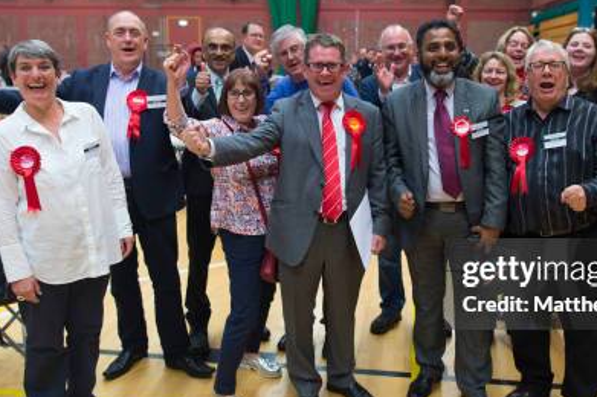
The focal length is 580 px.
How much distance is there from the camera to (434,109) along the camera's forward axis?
2.51 m

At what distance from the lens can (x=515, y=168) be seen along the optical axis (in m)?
2.38

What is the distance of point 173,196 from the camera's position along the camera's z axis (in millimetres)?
2950

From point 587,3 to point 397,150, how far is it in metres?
8.84

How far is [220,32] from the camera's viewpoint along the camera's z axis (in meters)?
3.34

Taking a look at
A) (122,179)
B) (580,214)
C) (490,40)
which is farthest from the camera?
(490,40)

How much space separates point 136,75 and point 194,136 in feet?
2.81

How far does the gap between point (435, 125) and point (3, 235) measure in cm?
178

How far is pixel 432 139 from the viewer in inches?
98.2

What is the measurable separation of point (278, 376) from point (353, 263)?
2.85ft

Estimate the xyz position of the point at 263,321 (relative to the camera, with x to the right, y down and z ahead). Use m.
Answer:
(-0.19, 0.70, 3.36)

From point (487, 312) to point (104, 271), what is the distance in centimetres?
165

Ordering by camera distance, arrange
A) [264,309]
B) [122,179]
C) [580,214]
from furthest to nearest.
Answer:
1. [264,309]
2. [122,179]
3. [580,214]

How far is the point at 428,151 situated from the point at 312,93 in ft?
1.85

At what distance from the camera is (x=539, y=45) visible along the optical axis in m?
2.31

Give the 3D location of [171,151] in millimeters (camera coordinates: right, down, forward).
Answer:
(-614, -231, 2932)

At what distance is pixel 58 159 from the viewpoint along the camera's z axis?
237 centimetres

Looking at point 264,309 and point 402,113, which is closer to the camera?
point 402,113

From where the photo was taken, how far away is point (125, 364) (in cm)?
321

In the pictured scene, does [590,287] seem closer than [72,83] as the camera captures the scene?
Yes

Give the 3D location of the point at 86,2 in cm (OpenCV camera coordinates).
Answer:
(-564, -527, 1612)

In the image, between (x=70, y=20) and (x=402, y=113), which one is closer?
(x=402, y=113)
